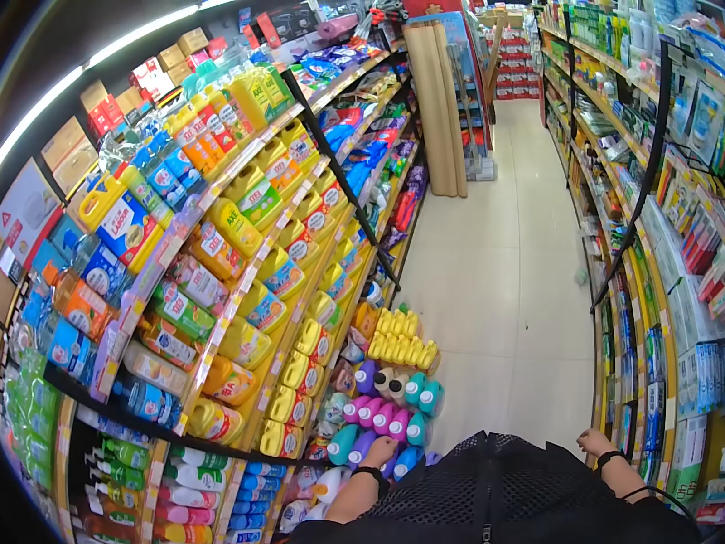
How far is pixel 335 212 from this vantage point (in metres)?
1.232

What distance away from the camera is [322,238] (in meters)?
1.156

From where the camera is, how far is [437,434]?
1.198 meters

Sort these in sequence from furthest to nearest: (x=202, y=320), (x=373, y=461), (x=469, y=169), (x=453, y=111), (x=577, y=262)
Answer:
(x=469, y=169) → (x=453, y=111) → (x=577, y=262) → (x=202, y=320) → (x=373, y=461)

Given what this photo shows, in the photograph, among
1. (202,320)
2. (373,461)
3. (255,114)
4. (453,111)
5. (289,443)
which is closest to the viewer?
(373,461)

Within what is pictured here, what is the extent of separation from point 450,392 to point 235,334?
3.515ft

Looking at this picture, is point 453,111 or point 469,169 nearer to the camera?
point 453,111

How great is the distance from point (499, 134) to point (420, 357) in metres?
2.347

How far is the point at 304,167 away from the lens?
3.377ft

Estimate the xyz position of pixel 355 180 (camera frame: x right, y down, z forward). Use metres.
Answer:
(-0.038, -0.452, 1.340)

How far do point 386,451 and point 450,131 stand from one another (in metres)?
2.029

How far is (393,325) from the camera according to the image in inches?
58.68

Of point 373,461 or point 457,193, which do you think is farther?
point 457,193

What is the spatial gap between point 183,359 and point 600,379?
1.608 m

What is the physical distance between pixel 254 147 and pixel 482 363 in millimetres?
1409

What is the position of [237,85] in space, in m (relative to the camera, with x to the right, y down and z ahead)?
(-0.413, -0.586, 0.678)

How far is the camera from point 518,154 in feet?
6.801

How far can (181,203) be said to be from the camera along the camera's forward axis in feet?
2.008

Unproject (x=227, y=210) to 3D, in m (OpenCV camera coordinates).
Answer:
(-0.406, -0.180, 0.750)

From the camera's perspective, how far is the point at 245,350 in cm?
85.3

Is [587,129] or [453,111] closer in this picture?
[587,129]

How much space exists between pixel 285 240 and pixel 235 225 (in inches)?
10.39

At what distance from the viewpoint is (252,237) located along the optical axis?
2.747ft
